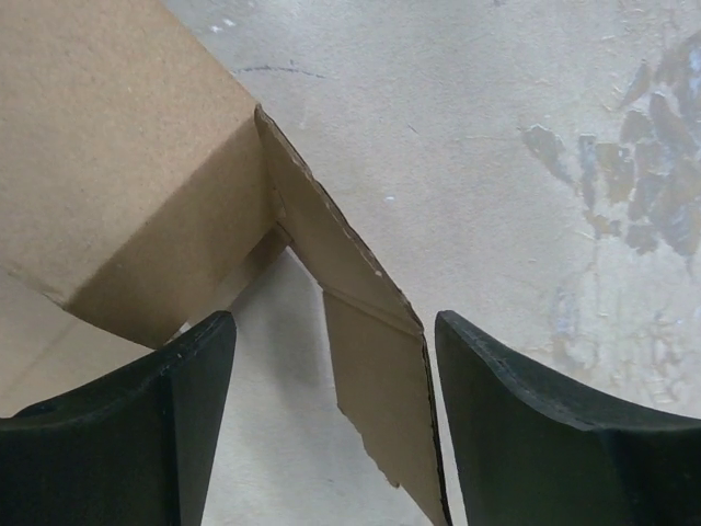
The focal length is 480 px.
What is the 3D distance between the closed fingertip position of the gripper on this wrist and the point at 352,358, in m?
0.018

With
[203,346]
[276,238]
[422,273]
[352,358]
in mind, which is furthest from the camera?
[422,273]

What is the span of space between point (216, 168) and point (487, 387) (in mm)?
69

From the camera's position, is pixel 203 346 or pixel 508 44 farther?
pixel 508 44

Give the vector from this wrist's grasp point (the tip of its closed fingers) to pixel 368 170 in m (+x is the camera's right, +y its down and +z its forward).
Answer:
(0.012, -0.054, 0.041)

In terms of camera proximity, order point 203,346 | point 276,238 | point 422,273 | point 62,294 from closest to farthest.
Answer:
point 62,294, point 203,346, point 276,238, point 422,273

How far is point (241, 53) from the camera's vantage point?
172mm

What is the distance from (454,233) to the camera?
0.205m

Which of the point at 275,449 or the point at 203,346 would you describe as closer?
the point at 203,346

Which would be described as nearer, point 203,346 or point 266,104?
point 203,346

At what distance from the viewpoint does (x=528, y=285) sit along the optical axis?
0.219 metres

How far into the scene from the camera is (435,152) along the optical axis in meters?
0.197

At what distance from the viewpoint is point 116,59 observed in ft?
0.255

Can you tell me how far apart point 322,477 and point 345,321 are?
8.9cm

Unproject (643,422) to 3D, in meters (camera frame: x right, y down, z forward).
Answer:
(0.039, 0.021, 0.064)

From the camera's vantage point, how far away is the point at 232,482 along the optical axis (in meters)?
0.195

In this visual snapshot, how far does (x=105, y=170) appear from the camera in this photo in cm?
7.8

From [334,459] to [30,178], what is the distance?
17.0cm

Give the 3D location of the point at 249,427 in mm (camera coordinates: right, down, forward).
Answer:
(-42, 68, 193)

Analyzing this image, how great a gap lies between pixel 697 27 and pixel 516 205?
0.121 metres

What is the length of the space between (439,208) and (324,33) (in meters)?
0.082

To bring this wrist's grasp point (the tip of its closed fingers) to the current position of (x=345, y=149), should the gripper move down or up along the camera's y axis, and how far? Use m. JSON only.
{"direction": "up", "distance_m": 0.062}

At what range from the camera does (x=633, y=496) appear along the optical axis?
2.17 inches

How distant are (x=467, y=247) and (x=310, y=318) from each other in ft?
0.243

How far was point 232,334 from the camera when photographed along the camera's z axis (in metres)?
0.145

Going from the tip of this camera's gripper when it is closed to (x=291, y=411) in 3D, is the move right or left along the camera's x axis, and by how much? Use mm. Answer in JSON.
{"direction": "left", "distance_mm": 19}

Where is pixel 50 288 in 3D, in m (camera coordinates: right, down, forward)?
(-0.050, 0.004, 0.077)
